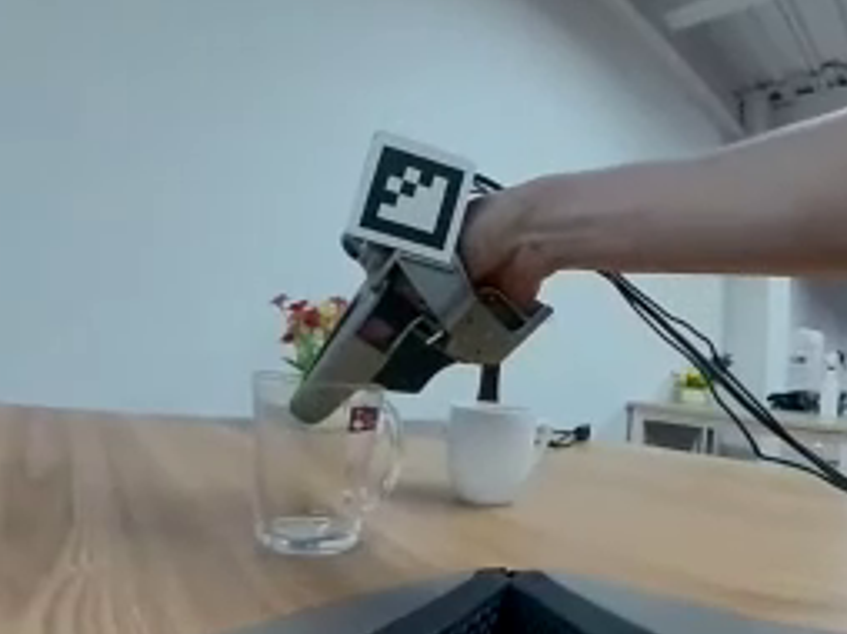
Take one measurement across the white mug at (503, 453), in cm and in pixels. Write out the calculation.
Real size ~ 7.1 cm
Endpoints: (448, 453), (535, 453)
Size in the image = 535 - 448 = 87 px
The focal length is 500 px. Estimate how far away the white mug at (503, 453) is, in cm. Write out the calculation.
Distance = focal length * real size / size in the image = 500 * 7.1 / 87 = 40.8 cm
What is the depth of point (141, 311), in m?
0.988
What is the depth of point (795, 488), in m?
0.515
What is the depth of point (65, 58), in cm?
84.7
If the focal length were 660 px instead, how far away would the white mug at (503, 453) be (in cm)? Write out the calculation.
Distance = focal length * real size / size in the image = 660 * 7.1 / 87 = 53.9 cm
